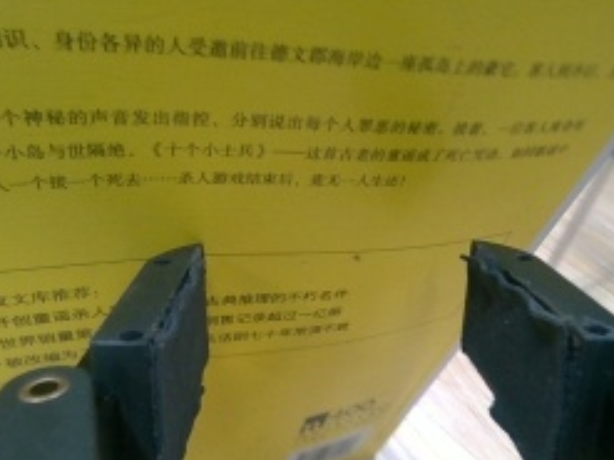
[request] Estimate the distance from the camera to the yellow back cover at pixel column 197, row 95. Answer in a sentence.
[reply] Measured from the camera, the yellow back cover at pixel column 197, row 95 is 9.2 centimeters away.
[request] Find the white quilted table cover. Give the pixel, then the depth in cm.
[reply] I can't find the white quilted table cover in this picture.
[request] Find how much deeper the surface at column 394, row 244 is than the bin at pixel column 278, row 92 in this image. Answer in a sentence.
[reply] I can't see the bin here.
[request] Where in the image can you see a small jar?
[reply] I can't tell, because I don't see any small jar.
